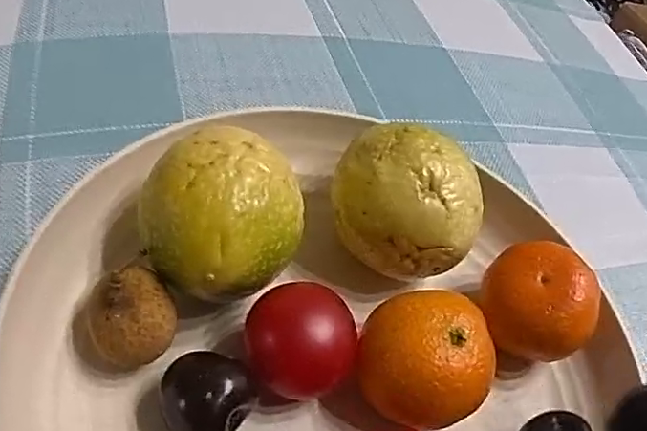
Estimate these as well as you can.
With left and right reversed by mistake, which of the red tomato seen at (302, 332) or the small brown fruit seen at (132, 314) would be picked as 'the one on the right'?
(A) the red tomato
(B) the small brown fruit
B
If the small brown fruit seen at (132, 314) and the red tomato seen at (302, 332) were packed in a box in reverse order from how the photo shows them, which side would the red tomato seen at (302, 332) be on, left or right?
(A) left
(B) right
A
